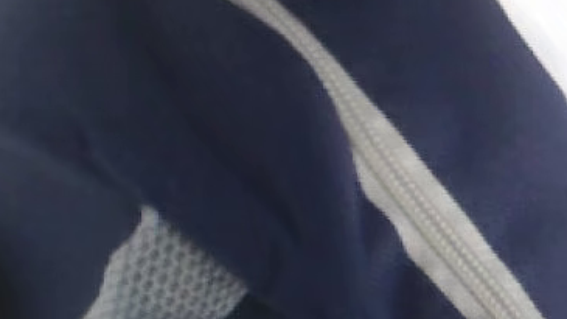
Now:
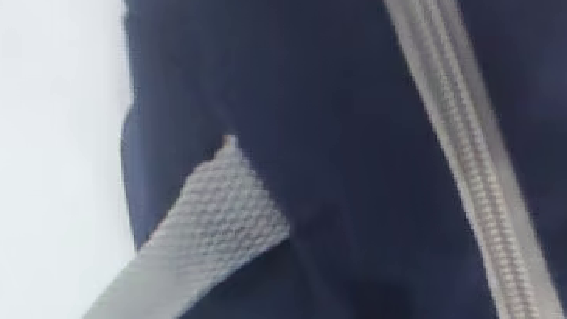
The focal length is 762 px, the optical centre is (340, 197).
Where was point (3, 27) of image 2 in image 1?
out of view
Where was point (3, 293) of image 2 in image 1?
out of view
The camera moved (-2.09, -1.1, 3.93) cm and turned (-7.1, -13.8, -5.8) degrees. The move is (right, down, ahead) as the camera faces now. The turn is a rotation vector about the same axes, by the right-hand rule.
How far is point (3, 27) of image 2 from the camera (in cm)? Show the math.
Same point in image 1: out of view, so can't triangulate
Depth ~ 34.2 cm
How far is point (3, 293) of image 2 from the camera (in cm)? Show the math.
Same point in image 1: out of view, so can't triangulate
Depth ~ 33.6 cm
